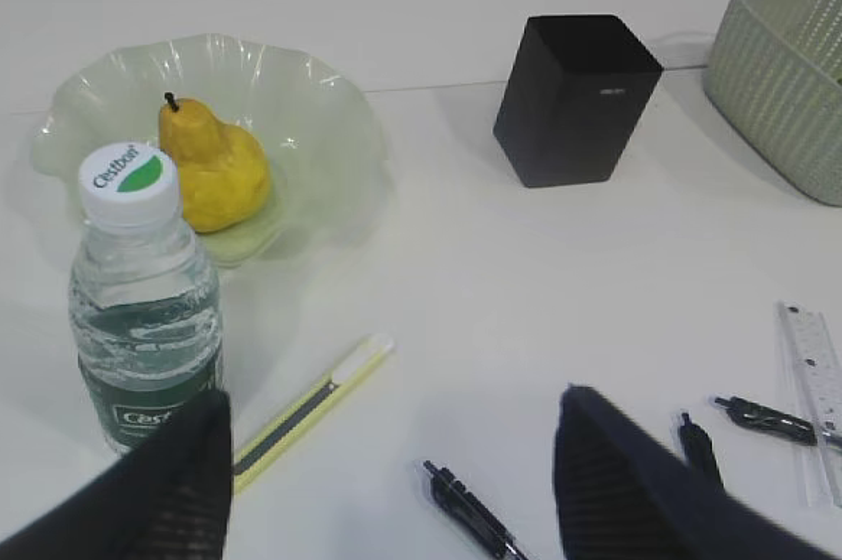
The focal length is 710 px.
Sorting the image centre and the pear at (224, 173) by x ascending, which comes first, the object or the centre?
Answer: the object
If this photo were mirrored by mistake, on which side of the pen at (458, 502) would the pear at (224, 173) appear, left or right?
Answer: right
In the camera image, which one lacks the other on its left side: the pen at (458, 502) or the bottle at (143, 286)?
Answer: the bottle
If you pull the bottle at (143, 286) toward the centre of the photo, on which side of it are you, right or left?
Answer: right
